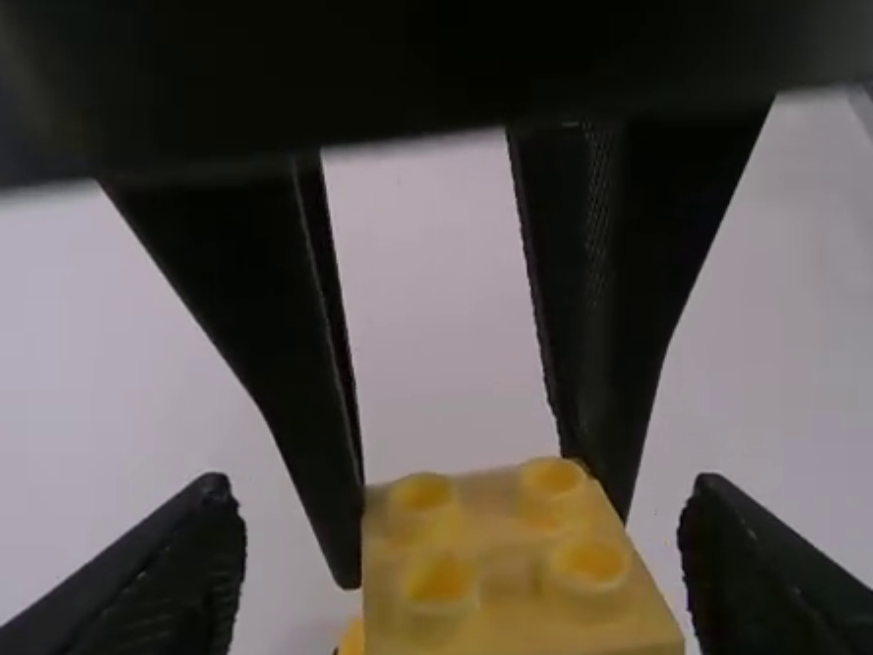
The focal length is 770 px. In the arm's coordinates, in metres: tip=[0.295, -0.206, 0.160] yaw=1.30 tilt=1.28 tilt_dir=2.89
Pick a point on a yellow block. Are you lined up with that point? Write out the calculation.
Yellow block: pixel (508, 587)
Going straight down, the gripper lands at: (457, 517)
Error right in the picture ≈ 0.005 m
Error up in the picture ≈ -0.012 m
Picture right, in the arm's axes = (cos(yaw), sin(yaw)) = (cos(1.30), sin(1.30)) = (0.267, 0.964)
Picture up, in the arm's axes = (-sin(yaw), cos(yaw)) = (-0.964, 0.267)
Move = error right * picture right + error up * picture up = 0.005 * (0.267, 0.964) + (-0.012) * (-0.964, 0.267) = (0.013, 0.002) m
Goal = tip + move = (0.295, -0.206) + (0.013, 0.002) = (0.308, -0.204) m
Length of the move = sqrt(0.013^2 + 0.002^2) = 0.013 m
Lined up (within 0.02 m)? 0.013 < 0.02, so yes
